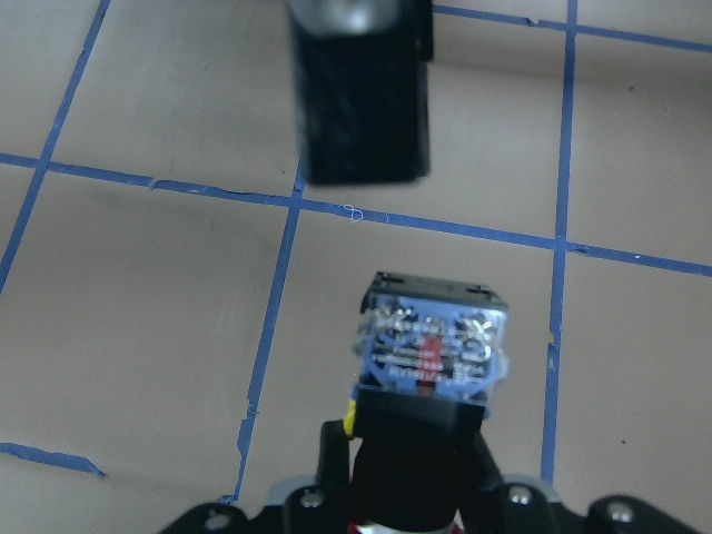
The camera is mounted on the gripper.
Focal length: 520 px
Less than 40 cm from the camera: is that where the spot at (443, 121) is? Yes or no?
no
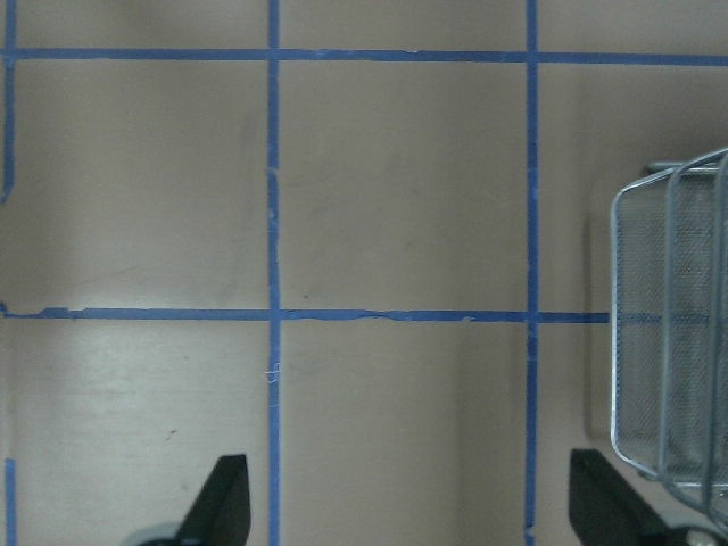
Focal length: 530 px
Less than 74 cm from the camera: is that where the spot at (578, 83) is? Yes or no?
yes
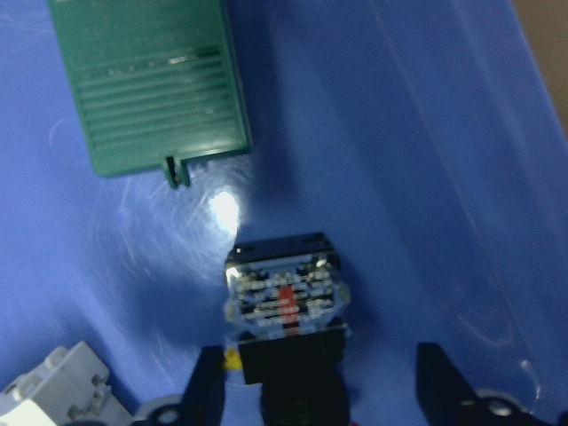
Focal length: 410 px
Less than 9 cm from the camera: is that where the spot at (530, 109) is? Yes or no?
no
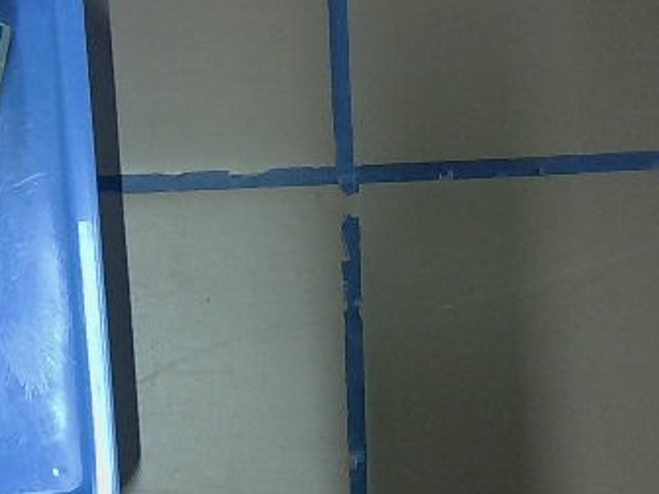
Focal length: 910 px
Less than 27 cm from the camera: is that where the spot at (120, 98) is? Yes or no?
no
